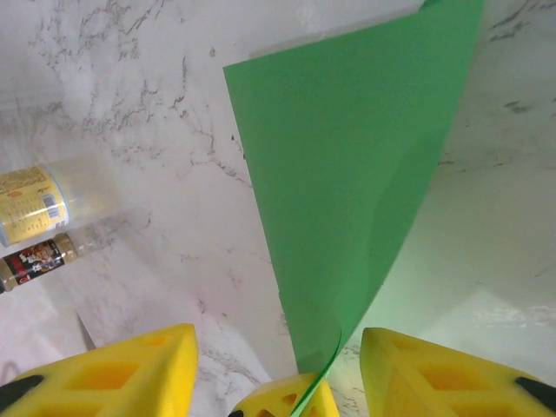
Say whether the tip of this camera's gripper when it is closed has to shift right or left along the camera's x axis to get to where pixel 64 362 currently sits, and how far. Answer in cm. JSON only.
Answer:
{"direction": "left", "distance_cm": 4.4}

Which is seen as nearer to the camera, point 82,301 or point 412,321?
point 412,321

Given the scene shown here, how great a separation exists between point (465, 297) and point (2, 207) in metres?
0.403

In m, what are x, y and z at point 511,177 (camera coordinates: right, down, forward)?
(0.060, -0.009, 0.087)

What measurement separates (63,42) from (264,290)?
8.45 inches

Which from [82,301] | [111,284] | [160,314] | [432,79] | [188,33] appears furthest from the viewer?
[82,301]

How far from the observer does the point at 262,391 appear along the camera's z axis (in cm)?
15.6

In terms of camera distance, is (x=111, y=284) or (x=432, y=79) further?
(x=111, y=284)

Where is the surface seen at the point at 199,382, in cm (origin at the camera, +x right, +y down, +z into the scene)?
(-6.9, 15.1, 30.0)

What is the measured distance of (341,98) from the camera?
0.347ft

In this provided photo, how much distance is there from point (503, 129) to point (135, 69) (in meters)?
0.175

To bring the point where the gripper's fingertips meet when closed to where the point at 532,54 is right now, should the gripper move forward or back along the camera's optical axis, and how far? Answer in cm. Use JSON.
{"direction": "back", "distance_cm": 1.8}

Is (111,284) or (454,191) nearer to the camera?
(454,191)

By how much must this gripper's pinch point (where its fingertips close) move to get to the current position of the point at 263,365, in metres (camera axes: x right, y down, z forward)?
(-0.009, 0.059, 0.117)

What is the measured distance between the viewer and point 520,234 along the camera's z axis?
9.0 centimetres

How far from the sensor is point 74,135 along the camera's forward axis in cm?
28.1

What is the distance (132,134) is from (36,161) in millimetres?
259

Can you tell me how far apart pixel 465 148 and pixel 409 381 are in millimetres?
62

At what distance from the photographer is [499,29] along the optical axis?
0.254 feet

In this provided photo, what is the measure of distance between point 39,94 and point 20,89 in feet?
0.176

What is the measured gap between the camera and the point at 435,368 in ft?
0.230

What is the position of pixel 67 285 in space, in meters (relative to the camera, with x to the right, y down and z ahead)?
(-0.340, 0.120, 0.548)

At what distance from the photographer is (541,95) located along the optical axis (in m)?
0.077

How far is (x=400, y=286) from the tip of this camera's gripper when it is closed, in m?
0.052

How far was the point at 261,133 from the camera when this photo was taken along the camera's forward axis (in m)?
0.135

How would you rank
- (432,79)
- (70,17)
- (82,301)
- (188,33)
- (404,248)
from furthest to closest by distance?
1. (82,301)
2. (70,17)
3. (188,33)
4. (404,248)
5. (432,79)

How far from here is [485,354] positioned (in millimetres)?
108
